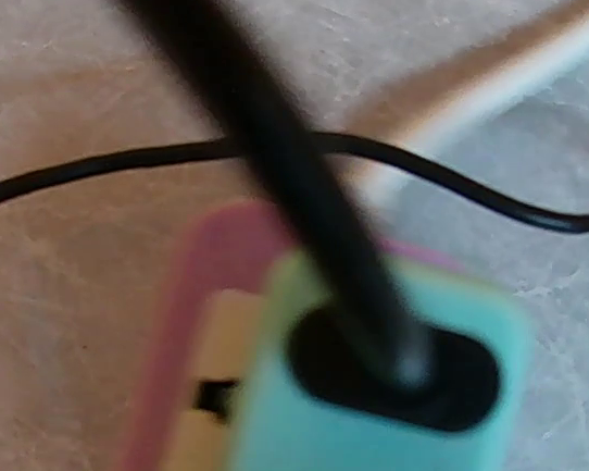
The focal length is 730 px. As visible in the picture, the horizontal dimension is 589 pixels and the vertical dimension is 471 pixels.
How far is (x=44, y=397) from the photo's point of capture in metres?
0.139

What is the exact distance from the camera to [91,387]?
0.139m

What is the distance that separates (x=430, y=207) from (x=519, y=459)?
5.3 centimetres

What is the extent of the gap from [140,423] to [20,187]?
56 millimetres

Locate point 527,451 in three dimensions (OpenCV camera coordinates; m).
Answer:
(0.047, 0.042, 0.136)

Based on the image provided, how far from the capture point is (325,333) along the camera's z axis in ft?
0.210

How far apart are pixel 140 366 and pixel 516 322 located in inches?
3.64

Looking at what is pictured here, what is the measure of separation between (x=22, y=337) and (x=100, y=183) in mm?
36

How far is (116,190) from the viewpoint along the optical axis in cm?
14.7

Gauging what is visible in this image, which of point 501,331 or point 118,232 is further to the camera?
point 118,232

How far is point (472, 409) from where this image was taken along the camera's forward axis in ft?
0.203

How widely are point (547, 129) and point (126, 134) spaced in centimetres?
8.9

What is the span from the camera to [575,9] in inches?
6.07

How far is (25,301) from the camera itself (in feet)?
0.468

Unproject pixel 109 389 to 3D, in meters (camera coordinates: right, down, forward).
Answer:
(-0.036, 0.030, 0.139)

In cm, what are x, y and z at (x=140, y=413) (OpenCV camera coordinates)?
(-2.9, 3.4, 13.4)

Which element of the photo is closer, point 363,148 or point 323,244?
point 323,244

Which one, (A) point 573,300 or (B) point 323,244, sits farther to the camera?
(A) point 573,300

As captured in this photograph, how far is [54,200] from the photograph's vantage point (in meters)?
0.147

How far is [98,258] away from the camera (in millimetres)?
144
